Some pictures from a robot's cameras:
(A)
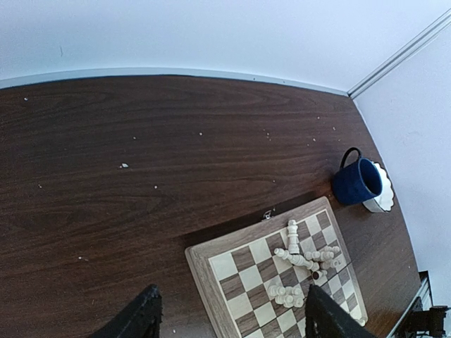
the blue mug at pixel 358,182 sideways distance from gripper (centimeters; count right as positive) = 24.7
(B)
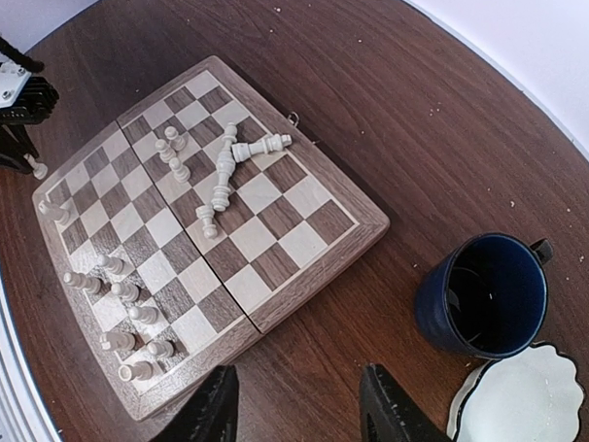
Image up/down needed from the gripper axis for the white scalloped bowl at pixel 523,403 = down
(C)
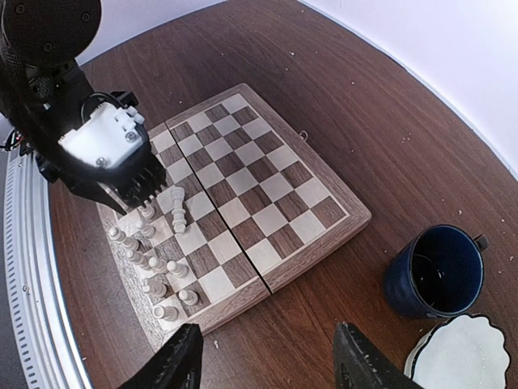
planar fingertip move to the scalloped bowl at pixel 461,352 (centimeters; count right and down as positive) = 20.6, 14.8
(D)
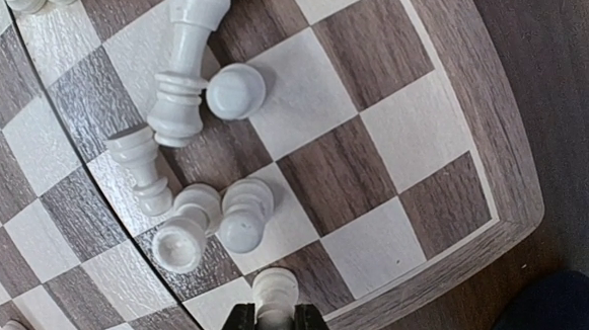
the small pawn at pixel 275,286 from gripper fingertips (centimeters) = 1.3
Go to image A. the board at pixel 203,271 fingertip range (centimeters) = 20.7
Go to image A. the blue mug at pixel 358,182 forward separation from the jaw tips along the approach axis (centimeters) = 32.4
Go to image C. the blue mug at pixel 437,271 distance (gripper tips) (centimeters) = 27.2
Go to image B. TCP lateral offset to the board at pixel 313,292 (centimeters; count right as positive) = 1.4
